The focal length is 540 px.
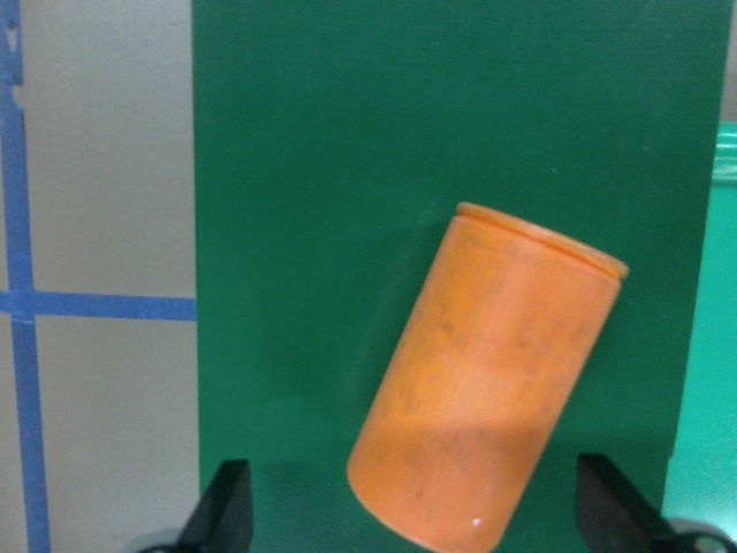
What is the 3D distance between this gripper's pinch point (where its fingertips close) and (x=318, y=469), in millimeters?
30

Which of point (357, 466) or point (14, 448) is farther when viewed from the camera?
point (14, 448)

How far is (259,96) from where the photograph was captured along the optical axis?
15.1 cm

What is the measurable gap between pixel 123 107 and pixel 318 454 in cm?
15.6

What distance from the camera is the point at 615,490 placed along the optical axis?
0.123 meters

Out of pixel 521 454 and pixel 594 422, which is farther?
pixel 594 422

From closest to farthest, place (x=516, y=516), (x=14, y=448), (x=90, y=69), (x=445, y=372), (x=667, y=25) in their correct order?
(x=445, y=372) → (x=667, y=25) → (x=516, y=516) → (x=90, y=69) → (x=14, y=448)

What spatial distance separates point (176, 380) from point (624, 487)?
18.1cm

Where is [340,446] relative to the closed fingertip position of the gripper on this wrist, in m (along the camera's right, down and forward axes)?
(-0.021, -0.004, 0.008)

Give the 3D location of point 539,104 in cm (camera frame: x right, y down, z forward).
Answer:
(4.8, -5.0, 15.4)

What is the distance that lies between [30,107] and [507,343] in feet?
0.680

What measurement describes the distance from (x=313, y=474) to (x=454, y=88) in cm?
12.4

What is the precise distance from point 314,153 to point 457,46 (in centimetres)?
5.0

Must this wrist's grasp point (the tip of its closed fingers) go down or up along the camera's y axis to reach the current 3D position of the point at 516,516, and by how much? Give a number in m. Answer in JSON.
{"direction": "down", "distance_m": 0.020}

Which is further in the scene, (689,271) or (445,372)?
(689,271)

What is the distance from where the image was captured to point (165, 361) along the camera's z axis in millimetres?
232

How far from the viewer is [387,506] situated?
0.135m

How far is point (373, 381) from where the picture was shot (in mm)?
165

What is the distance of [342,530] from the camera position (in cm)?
17.2

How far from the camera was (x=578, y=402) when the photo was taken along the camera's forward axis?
0.168 metres

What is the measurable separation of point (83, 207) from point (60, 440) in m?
0.104

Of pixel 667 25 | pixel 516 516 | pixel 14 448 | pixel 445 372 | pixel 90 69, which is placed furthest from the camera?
pixel 14 448

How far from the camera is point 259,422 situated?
0.165 metres

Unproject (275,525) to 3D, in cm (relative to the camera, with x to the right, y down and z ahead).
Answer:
(-3.0, 8.0, 17.1)

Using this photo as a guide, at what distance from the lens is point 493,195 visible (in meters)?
0.157

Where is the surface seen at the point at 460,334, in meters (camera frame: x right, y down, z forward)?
(0.022, 0.014, 0.130)

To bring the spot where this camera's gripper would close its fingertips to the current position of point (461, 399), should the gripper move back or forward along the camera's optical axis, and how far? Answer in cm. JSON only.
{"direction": "back", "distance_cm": 3.1}
